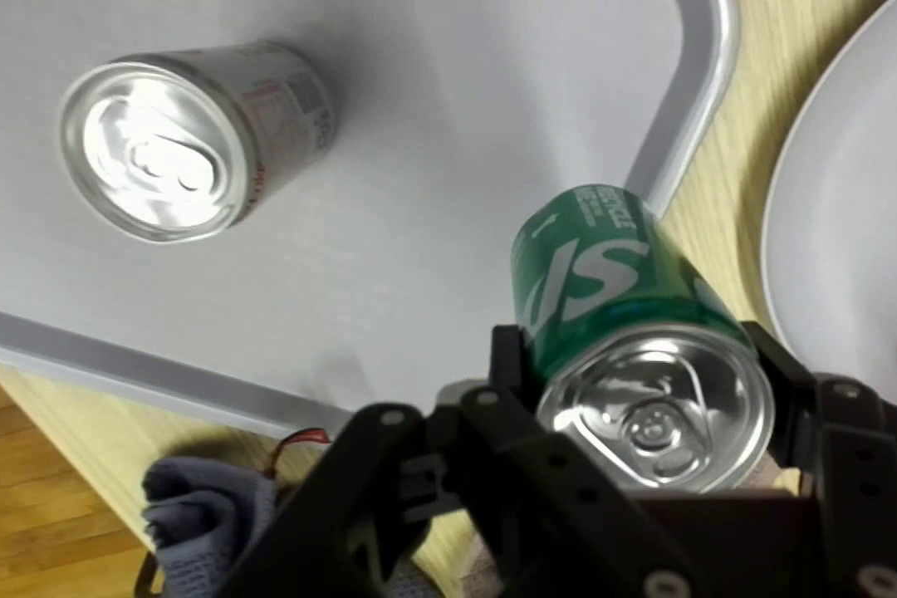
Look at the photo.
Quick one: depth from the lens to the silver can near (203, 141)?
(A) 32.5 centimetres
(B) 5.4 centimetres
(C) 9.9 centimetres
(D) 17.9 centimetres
(D) 17.9 centimetres
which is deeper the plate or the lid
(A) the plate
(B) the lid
(A) the plate
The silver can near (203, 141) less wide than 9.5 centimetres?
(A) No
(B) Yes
(B) Yes
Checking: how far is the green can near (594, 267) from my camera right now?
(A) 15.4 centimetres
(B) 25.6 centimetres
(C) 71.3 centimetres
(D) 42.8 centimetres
(A) 15.4 centimetres
